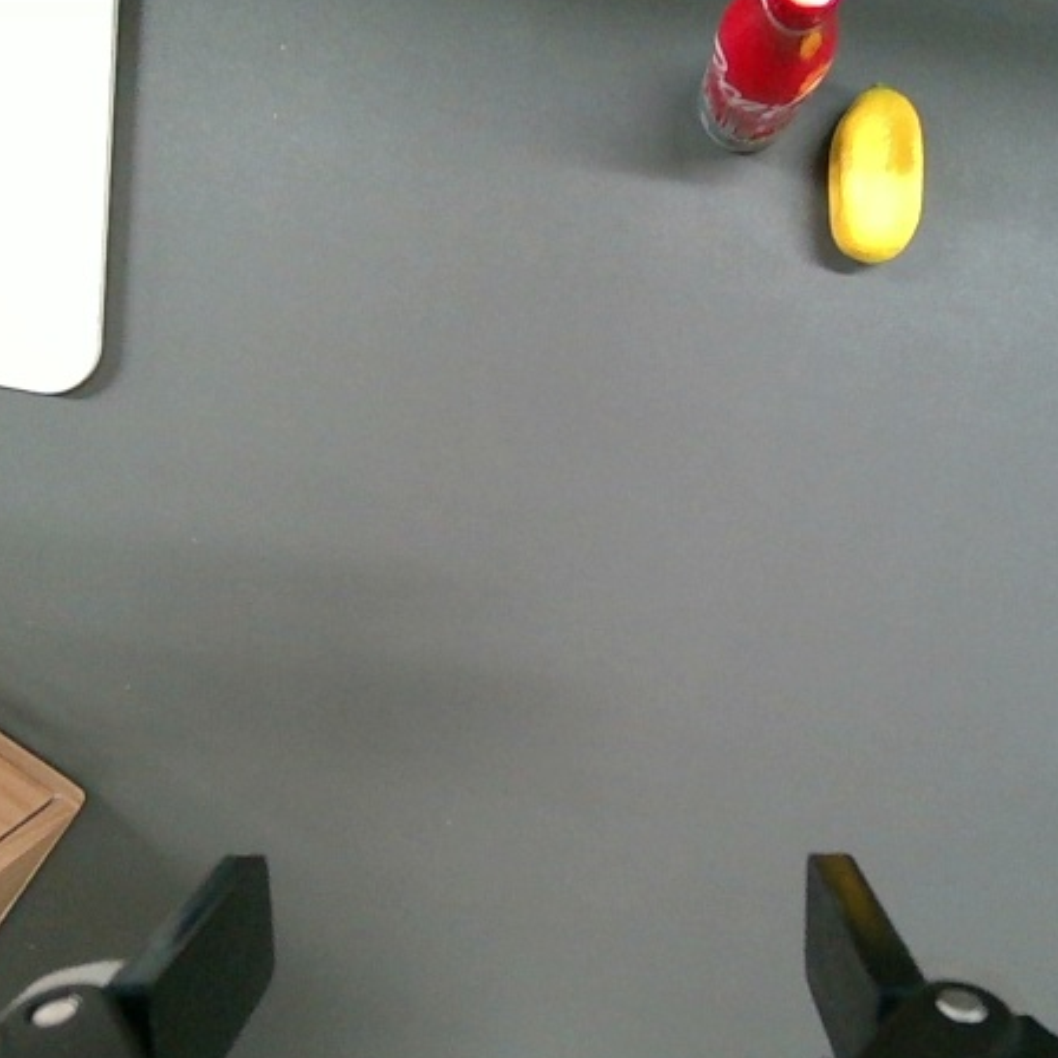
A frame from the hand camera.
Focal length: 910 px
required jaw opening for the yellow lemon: 1.9 inches.
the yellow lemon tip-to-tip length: 3.5 inches.
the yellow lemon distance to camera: 18.2 inches.
